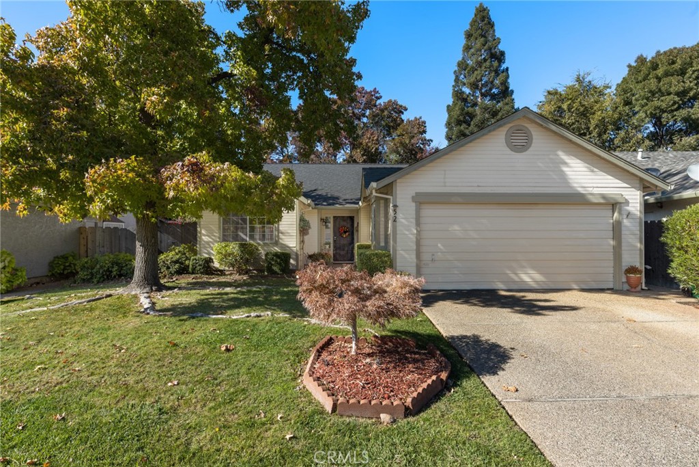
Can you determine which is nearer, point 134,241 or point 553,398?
point 553,398

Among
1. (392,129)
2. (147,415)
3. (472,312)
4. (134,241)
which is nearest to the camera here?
(147,415)

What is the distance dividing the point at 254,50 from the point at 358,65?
2.99m

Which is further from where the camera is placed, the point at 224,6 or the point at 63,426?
the point at 224,6

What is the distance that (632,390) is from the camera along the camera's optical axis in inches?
145

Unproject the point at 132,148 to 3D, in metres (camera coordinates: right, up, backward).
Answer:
(-4.53, 1.78, -7.12)

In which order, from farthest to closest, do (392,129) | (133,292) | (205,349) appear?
1. (392,129)
2. (133,292)
3. (205,349)

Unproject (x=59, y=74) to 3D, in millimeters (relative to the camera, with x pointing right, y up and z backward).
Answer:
(-5265, 2883, -6199)

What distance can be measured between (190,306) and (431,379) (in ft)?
17.1

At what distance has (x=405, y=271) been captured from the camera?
891cm

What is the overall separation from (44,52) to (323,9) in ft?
17.7

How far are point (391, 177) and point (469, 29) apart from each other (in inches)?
1196

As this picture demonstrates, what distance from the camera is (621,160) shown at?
880cm

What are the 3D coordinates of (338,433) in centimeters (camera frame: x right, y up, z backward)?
(-10, -170, -291)

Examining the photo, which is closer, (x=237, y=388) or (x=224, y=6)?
(x=237, y=388)

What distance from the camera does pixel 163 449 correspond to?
107 inches

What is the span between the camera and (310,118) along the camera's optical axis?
948cm

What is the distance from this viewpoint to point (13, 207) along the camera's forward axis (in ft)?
31.7

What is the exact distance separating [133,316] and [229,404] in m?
3.87

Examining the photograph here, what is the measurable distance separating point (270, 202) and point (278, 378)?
376 centimetres

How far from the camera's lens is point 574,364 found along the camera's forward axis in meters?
4.34

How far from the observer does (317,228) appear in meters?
14.6

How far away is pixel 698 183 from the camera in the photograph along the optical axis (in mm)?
9664
